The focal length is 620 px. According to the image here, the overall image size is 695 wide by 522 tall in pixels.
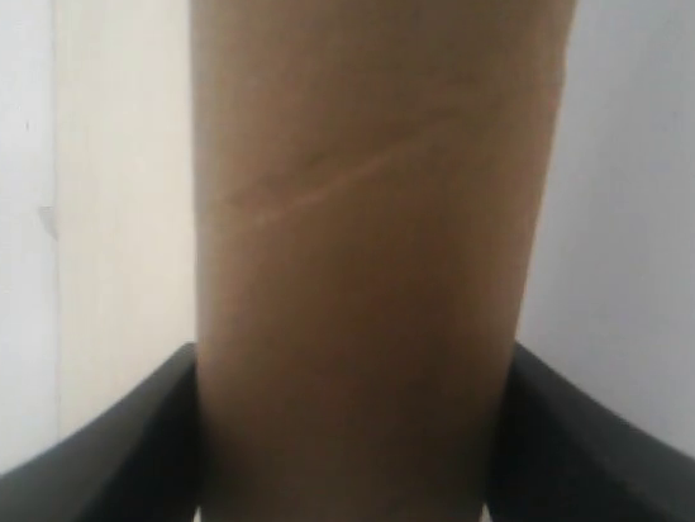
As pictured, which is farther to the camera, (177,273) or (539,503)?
(177,273)

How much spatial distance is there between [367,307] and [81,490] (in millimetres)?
41

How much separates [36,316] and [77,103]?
0.448 ft

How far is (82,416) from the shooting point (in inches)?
15.18

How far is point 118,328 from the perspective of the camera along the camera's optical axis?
1.115ft

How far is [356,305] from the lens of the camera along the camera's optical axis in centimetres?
8.6

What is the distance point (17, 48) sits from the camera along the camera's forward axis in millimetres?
375

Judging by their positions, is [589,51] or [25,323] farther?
[25,323]

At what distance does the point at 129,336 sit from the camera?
329 millimetres

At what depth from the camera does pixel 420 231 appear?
0.276 ft

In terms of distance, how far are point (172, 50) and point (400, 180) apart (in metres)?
0.232

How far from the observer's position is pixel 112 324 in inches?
13.65

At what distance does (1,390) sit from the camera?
38.7cm

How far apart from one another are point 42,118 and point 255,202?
0.363m

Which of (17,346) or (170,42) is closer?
(170,42)

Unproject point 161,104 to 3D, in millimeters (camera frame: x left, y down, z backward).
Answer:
(87, -73, -290)

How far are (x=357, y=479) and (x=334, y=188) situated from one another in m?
0.043

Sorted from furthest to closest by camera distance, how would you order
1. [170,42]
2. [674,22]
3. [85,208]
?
[85,208]
[170,42]
[674,22]

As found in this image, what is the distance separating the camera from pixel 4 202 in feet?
1.242

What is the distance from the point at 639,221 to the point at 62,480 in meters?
0.119

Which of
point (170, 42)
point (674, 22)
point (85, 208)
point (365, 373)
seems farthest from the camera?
point (85, 208)

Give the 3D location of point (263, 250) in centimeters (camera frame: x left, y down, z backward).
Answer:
(1.1, -0.1, -8.5)

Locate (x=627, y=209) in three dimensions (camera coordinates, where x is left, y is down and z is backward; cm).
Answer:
(-6.1, -1.1, -13.7)
